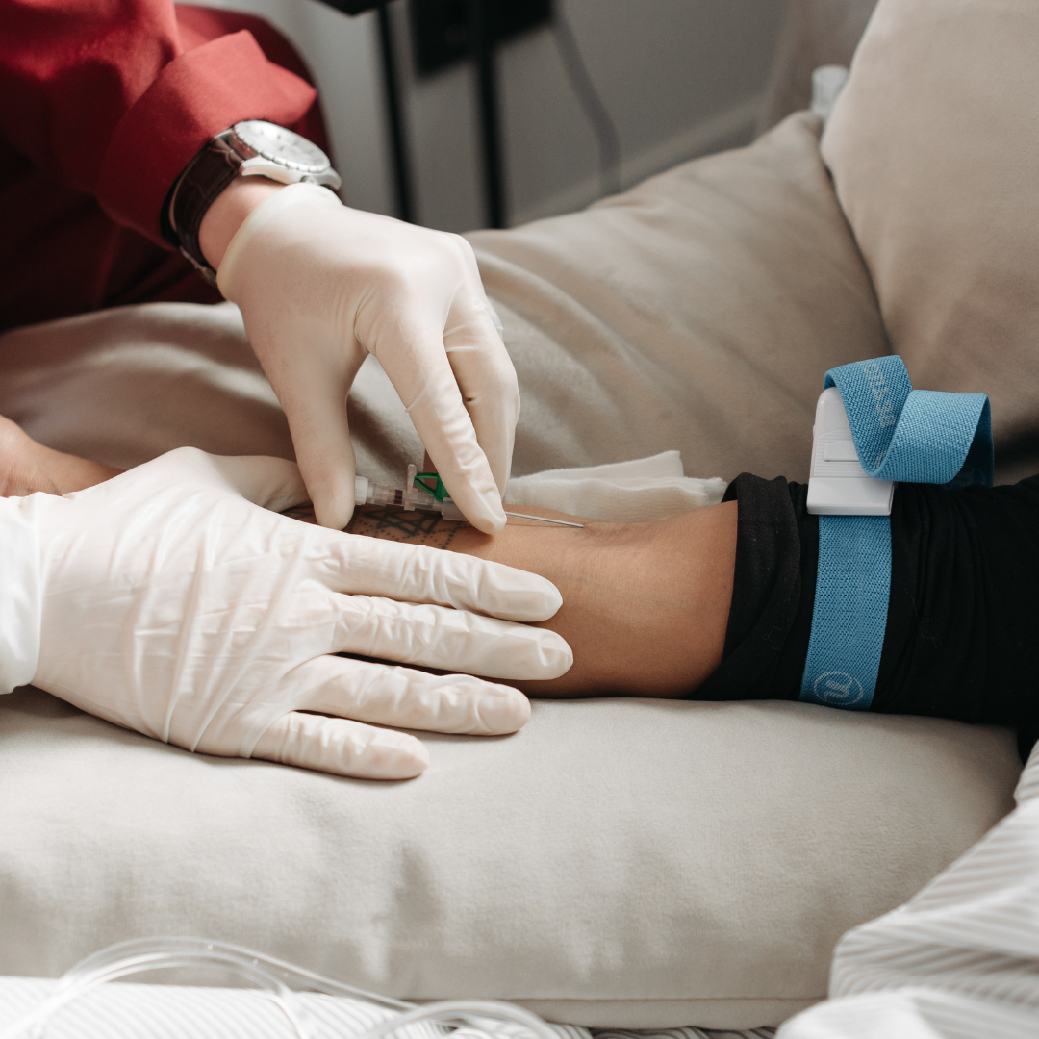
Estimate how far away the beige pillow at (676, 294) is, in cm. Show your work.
Edge pixels: (487, 294), (876, 297)
Actual span ~ 16.4 cm
Span in pixels = sqrt((876 - 487)**2 + (297 - 294)**2) = 389 px
Focal length ~ 1990 px
Depth = focal length * actual span / span in pixels = 1990 * 16.4 / 389 = 83.9 cm
